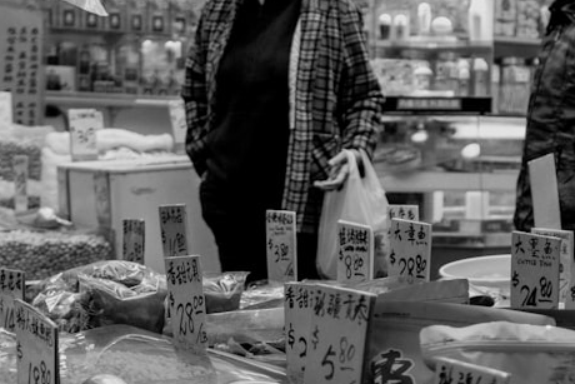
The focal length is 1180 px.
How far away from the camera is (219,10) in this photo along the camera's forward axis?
3.21 m

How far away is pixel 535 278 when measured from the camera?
5.05 ft

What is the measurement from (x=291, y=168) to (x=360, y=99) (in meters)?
0.28

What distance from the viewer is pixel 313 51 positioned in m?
3.11

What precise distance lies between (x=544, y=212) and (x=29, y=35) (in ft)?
11.7

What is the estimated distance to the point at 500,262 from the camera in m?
2.63

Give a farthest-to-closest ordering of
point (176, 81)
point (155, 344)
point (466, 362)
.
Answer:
1. point (176, 81)
2. point (155, 344)
3. point (466, 362)

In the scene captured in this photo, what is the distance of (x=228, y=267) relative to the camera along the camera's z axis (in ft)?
10.9

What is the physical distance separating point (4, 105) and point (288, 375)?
119 inches

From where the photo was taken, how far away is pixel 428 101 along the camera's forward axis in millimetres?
4575

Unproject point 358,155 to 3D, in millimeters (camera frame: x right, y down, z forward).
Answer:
(182, -93, 3059)

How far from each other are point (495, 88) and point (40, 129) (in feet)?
8.86

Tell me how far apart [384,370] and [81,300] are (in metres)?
0.84

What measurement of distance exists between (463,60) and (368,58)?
8.28 ft

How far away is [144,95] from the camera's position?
552cm

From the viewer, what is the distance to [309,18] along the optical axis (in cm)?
312

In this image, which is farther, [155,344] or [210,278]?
[210,278]

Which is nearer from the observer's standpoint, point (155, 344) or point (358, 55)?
point (155, 344)

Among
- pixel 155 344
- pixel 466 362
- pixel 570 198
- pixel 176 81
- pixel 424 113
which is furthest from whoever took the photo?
pixel 176 81

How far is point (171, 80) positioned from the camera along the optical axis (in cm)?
557

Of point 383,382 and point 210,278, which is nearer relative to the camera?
point 383,382

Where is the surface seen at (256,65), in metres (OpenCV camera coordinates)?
(-0.08, -0.34, 3.16)

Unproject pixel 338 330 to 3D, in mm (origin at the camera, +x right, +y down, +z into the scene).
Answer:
(53, 145, 1226)
